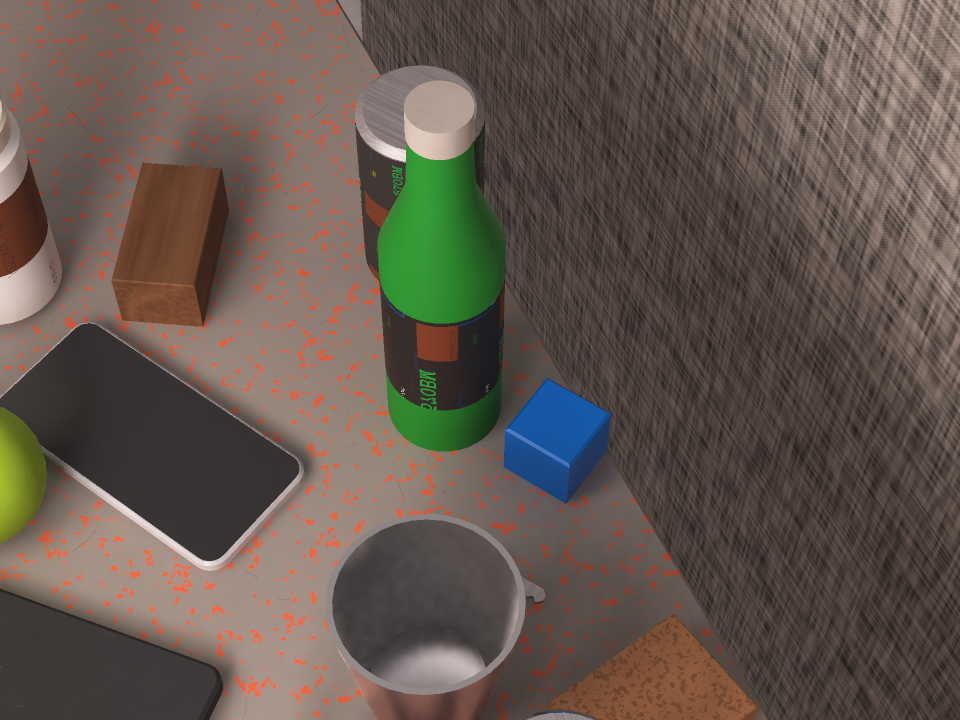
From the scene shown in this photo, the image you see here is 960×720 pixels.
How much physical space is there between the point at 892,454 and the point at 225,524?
1.712 ft

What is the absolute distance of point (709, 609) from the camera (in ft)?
5.536

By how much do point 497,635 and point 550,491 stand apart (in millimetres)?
105

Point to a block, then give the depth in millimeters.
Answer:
(171,245), 948 millimeters

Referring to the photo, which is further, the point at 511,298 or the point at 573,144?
the point at 573,144

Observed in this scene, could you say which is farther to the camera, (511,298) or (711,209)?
(711,209)

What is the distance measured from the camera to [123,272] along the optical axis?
93.7cm

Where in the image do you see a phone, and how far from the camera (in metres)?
(153,445), 0.911 metres

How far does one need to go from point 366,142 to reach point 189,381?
0.167 metres

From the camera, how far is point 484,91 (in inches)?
69.09

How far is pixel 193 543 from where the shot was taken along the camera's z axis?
2.885 ft

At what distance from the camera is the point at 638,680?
2.694 ft

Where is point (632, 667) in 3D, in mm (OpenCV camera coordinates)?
(71, 144, 825)

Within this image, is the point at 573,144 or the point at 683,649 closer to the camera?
the point at 683,649

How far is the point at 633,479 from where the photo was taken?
1.760m

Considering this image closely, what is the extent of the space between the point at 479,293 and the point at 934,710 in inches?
25.66

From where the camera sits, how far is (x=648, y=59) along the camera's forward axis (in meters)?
1.351

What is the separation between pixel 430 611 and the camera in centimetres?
85.1

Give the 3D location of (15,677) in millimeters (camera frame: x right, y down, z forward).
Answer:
(-219, 150, 834)
